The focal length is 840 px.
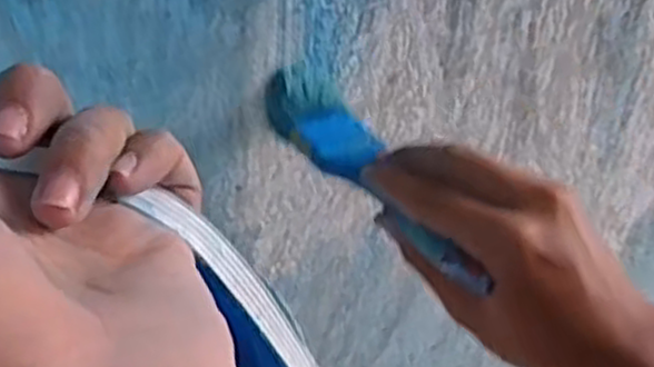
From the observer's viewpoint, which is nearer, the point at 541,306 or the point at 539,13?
the point at 541,306

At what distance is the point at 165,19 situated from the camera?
42.2cm

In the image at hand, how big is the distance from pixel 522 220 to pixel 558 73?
0.251m

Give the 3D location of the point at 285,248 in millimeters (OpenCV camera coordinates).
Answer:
(-28, 44, 566)

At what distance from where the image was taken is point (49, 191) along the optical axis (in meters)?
0.214

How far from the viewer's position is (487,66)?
0.545 meters

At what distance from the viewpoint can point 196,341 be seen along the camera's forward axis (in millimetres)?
184

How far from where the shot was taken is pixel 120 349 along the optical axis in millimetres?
170

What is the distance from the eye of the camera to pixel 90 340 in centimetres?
16.8

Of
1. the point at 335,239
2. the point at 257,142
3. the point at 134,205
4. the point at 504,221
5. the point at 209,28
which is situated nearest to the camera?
the point at 134,205

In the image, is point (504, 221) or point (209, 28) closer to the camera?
point (504, 221)

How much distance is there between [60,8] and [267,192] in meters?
0.180

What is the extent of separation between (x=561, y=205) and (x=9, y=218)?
0.798ft

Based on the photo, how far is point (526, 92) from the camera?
22.65 inches

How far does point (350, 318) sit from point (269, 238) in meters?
0.127

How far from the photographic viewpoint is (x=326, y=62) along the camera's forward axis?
18.98 inches

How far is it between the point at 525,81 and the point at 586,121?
0.089m

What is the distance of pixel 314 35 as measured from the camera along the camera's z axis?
468 mm

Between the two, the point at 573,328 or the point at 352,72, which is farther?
the point at 352,72

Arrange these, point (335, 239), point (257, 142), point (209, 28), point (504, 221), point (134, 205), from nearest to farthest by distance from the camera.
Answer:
point (134, 205)
point (504, 221)
point (209, 28)
point (257, 142)
point (335, 239)

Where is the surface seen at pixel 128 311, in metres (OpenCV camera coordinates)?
(-0.043, 0.028, 0.183)

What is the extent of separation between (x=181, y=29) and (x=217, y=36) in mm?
20

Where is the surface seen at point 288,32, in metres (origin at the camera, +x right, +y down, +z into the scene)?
(-0.021, -0.082, 0.459)
